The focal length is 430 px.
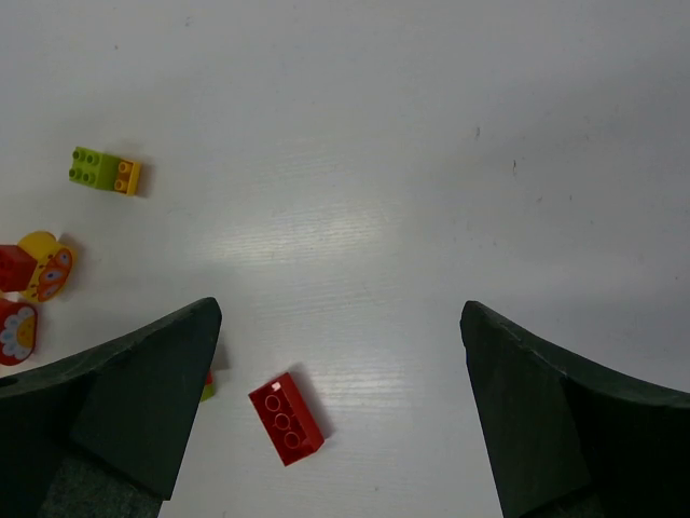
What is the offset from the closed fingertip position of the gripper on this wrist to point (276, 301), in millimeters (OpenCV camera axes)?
(-59, 19, 206)

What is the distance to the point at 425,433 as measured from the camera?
12.64 inches

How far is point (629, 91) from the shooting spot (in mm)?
280

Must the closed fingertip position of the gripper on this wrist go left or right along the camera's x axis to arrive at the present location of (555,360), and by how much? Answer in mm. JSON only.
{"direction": "right", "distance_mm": 49}

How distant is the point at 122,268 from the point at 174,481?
339mm

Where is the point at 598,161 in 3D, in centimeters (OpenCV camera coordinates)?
(16.7, -6.5, 28.5)

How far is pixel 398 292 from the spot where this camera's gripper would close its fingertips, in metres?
0.181

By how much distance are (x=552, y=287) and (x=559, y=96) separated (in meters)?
0.133

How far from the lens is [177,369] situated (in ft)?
0.383

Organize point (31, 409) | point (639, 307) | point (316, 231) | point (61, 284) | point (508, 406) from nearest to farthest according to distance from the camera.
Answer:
1. point (31, 409)
2. point (508, 406)
3. point (639, 307)
4. point (316, 231)
5. point (61, 284)

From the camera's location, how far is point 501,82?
302 millimetres

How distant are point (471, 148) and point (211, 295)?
248mm

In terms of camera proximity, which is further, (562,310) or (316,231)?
(316,231)

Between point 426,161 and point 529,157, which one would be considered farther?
point 426,161

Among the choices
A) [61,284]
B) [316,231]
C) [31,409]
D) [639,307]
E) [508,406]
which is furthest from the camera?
[61,284]

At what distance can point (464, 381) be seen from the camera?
0.312 m

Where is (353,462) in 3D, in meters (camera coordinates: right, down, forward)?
(0.000, 0.164, 0.338)

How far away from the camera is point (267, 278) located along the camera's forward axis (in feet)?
1.172

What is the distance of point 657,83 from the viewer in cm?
27.5

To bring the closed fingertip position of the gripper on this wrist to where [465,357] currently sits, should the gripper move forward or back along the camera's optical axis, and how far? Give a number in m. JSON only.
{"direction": "forward", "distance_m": 0.163}

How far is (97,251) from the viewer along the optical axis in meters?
0.409

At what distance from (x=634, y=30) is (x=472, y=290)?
20.4cm

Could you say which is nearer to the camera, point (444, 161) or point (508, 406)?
point (508, 406)

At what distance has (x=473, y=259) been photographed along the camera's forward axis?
1.016 ft

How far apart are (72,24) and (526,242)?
0.473 meters

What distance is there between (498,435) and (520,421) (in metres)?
0.018

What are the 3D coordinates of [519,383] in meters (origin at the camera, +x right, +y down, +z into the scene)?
(0.038, 0.029, 0.097)
